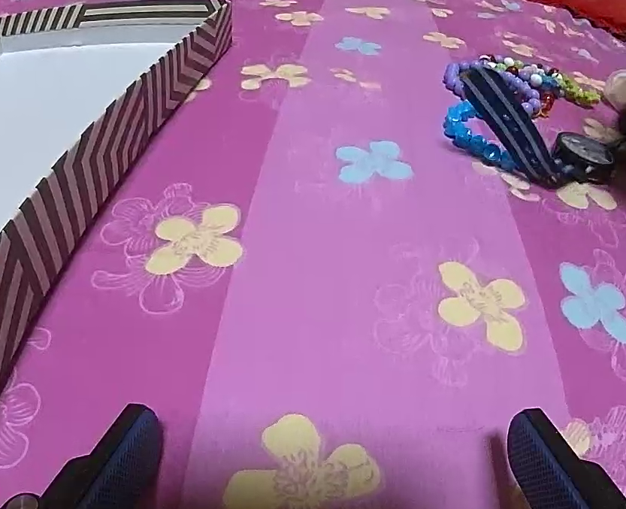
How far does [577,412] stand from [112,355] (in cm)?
15.3

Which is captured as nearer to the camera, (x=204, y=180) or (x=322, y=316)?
(x=322, y=316)

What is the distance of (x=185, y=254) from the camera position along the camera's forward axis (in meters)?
0.166

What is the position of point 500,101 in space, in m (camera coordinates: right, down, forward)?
(0.088, -0.075, 0.201)

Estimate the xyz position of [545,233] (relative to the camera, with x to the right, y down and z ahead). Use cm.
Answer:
(10.6, -1.1, 19.2)

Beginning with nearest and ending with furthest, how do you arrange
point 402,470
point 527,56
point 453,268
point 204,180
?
point 402,470 < point 453,268 < point 204,180 < point 527,56

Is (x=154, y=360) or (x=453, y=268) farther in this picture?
(x=453, y=268)

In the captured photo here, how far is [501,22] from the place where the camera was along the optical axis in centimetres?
46.7

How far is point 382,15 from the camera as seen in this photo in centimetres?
41.0

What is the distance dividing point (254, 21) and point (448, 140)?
22.8 cm

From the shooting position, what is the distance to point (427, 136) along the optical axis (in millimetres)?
241

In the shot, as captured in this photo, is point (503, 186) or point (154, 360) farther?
point (503, 186)

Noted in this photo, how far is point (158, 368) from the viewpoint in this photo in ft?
0.433

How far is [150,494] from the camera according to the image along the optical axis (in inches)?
4.13

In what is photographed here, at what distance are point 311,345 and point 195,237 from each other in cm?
6.4

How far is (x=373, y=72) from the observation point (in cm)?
29.9

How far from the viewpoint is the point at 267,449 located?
0.385ft

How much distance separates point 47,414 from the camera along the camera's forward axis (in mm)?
117

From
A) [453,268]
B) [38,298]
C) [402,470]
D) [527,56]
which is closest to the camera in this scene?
[402,470]

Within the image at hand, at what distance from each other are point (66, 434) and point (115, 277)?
6.1cm

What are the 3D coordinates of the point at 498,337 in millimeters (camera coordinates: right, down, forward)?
(64, 28, 150)

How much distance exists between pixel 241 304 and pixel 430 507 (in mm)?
87

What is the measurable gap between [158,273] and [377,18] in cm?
35.6
